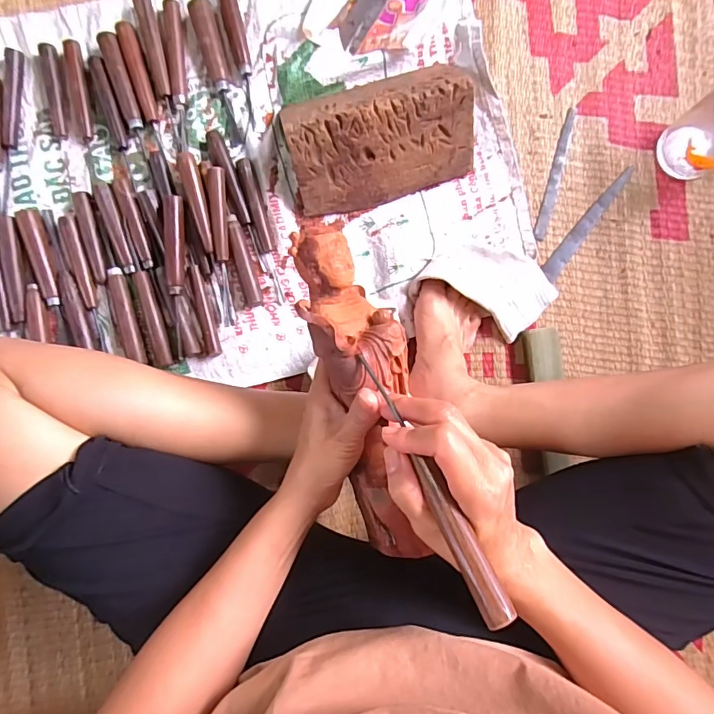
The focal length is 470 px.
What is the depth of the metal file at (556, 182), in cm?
57.4
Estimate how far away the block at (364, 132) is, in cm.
52.7
